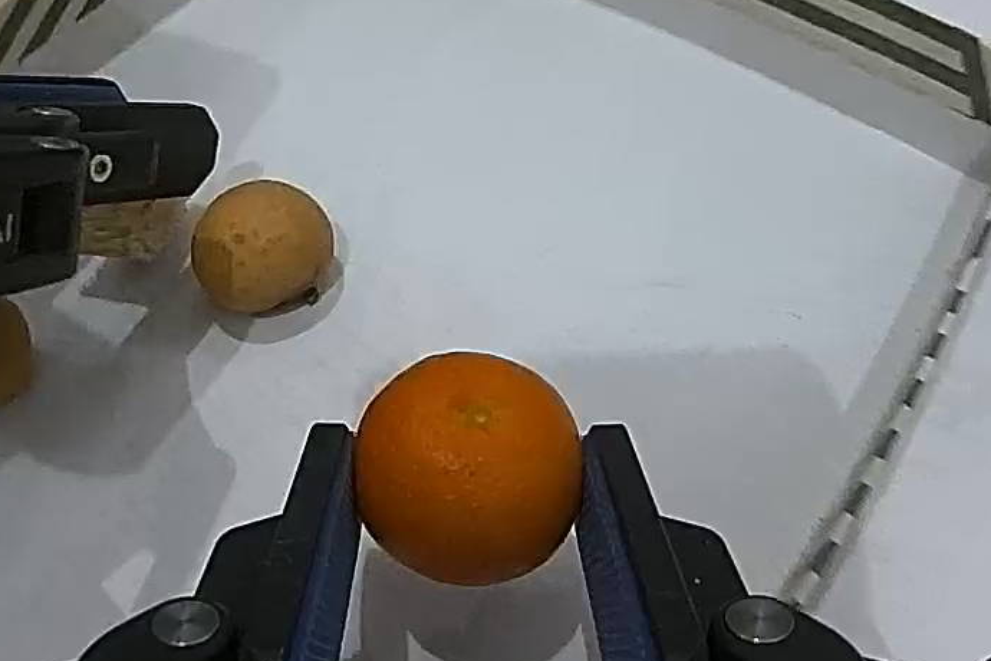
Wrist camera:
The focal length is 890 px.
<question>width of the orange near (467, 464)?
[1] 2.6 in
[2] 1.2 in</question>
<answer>2</answer>
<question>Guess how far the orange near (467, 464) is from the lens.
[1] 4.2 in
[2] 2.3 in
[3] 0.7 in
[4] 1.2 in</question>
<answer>1</answer>
